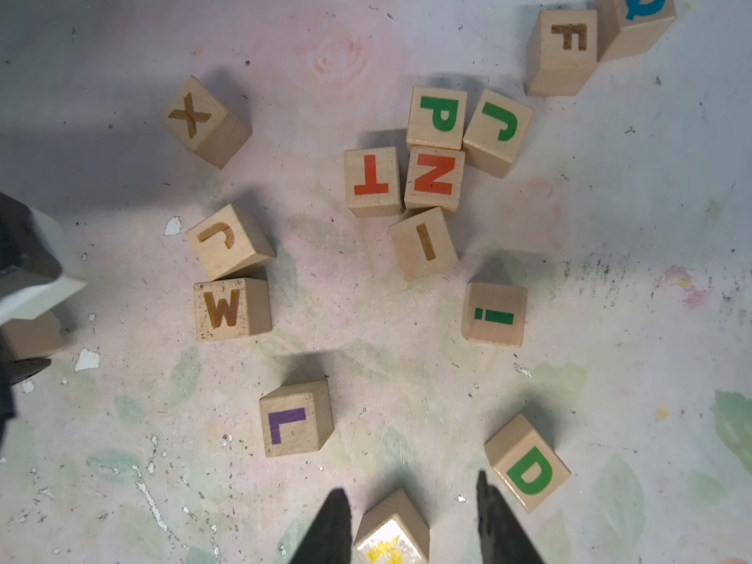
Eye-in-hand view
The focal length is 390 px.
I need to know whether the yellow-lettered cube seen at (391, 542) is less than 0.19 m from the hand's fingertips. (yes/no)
yes

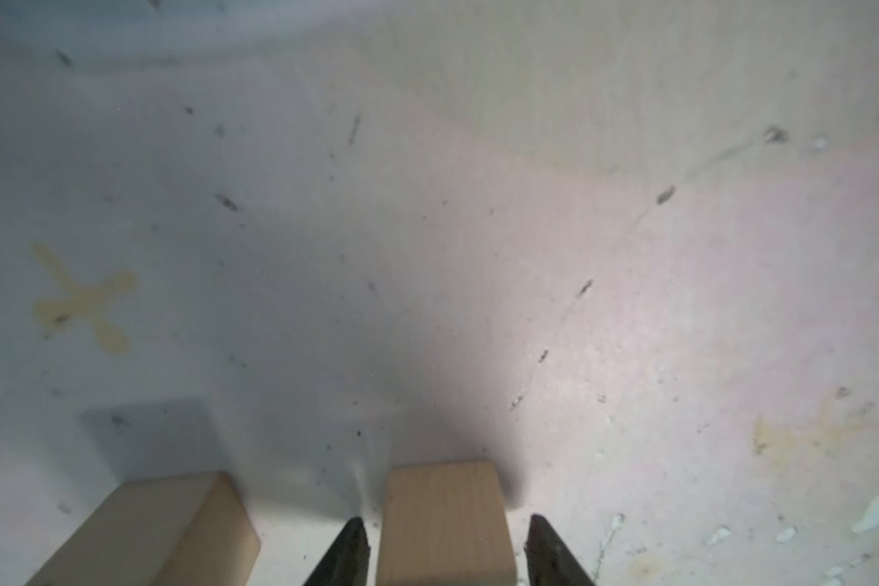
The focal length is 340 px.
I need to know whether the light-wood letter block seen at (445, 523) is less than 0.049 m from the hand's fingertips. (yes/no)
yes

